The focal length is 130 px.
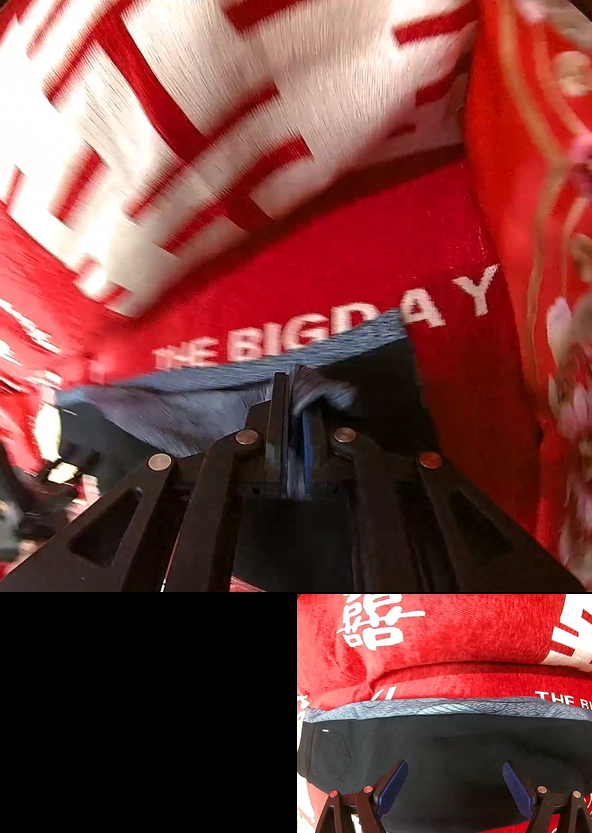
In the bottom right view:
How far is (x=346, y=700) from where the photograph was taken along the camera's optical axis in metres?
0.290

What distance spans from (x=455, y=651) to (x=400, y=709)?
0.129 m

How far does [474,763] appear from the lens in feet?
0.528

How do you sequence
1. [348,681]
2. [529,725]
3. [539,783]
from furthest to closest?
[348,681], [529,725], [539,783]

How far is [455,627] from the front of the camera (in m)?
0.169

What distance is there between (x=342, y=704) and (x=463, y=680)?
31.2 centimetres

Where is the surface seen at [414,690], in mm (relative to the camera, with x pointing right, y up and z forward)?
(-58, 45, 257)

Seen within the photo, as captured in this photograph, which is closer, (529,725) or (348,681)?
(529,725)

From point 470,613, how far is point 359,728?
0.914ft

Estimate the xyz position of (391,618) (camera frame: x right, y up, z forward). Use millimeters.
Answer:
(-85, 151, 163)

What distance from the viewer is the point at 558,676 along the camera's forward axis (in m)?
0.206

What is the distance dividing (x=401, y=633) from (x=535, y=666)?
0.258 m

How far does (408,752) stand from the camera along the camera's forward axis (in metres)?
0.191

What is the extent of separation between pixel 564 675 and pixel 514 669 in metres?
0.132

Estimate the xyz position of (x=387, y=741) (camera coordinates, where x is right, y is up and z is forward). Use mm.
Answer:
(-97, -45, 211)

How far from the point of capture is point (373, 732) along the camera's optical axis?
0.737 feet

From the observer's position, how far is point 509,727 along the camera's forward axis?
171 millimetres

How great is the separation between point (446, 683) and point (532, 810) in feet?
0.754

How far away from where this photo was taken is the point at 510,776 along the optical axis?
0.085 m

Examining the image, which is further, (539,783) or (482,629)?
(482,629)

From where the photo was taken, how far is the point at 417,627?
0.171 meters

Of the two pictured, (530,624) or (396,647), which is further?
(396,647)

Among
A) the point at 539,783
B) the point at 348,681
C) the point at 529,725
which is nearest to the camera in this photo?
the point at 539,783
